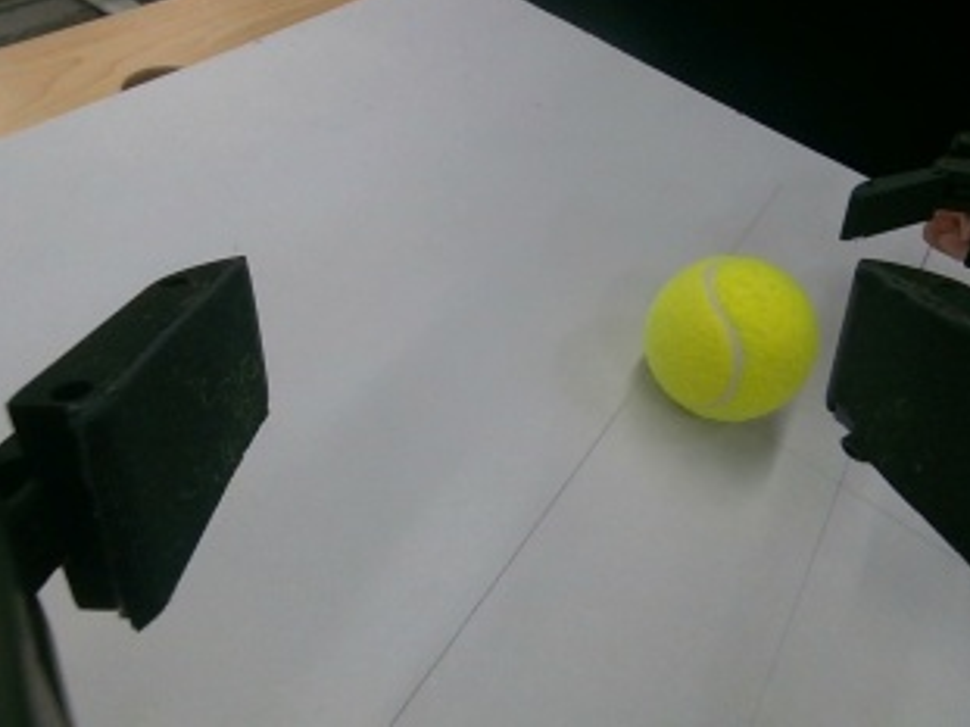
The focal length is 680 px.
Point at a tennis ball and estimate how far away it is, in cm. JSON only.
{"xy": [731, 332], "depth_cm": 24.7}
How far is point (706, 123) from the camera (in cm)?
46.0
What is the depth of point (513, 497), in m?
0.25
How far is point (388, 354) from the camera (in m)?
0.28
